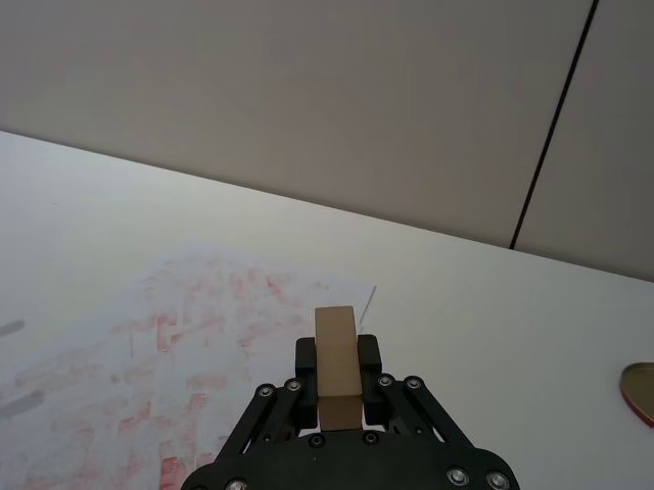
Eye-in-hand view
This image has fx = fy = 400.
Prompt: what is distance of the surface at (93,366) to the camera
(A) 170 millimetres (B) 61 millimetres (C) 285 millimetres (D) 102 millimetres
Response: C

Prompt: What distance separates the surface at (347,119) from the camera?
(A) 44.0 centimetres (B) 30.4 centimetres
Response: A

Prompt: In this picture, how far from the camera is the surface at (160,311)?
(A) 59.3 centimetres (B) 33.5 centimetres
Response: B

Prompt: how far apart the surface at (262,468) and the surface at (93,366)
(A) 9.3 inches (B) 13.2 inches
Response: A

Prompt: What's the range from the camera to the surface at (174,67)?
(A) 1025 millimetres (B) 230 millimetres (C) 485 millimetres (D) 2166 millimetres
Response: C

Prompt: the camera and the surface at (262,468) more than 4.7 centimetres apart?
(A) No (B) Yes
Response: B

